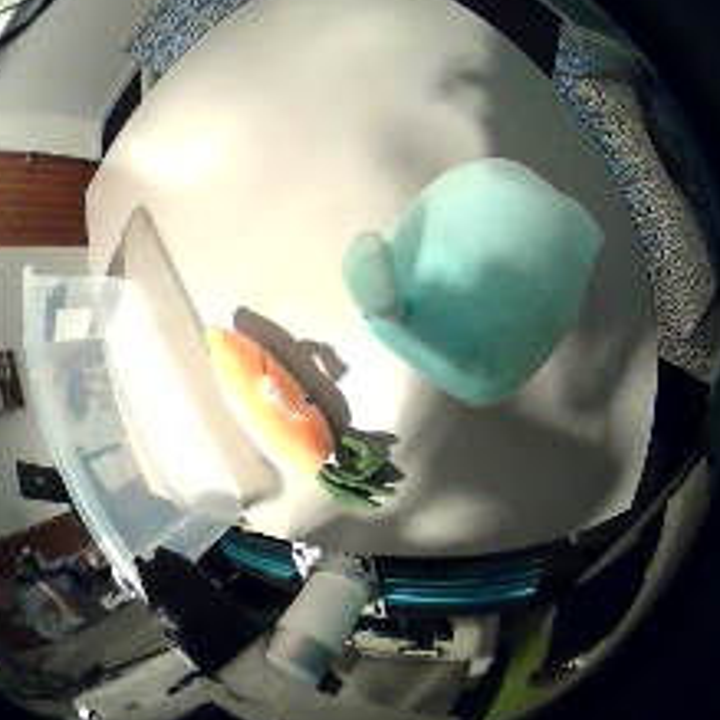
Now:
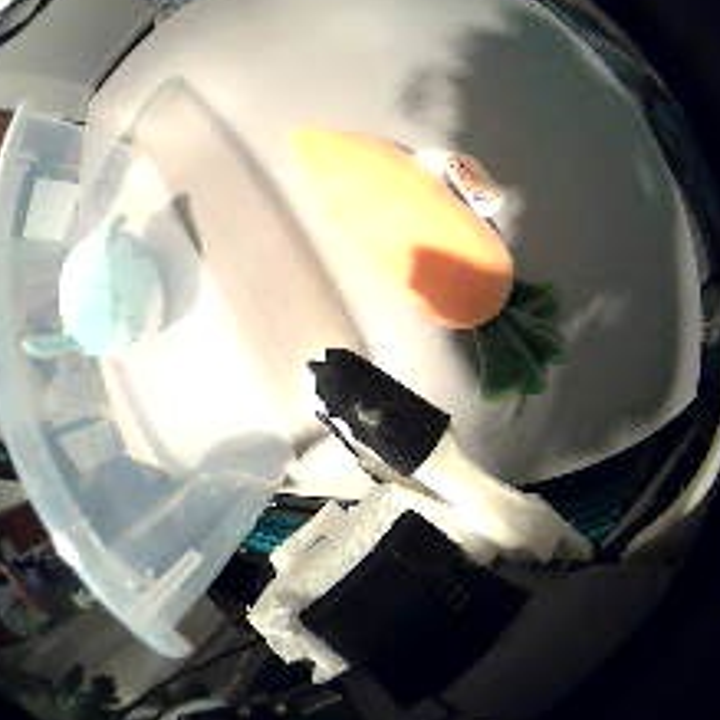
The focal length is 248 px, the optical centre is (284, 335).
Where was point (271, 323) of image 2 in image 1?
[220, 430]
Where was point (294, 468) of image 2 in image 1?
[245, 514]
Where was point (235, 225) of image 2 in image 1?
[194, 363]
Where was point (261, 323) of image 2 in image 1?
[215, 429]
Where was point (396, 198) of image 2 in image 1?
[243, 411]
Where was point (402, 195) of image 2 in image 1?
[246, 411]
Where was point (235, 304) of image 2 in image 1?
[200, 413]
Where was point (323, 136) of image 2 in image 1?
[215, 349]
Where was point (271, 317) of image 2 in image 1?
[220, 426]
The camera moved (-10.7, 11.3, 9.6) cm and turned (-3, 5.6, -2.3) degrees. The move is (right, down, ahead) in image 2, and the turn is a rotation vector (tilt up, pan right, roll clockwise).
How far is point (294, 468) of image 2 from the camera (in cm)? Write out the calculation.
Match in image 1: (245, 514)
Lens distortion: too large to triangulate
Depth ~ 21.9 cm
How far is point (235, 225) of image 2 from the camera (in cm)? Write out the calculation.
Match in image 1: (194, 363)
Lens distortion: too large to triangulate
Depth ~ 20.8 cm
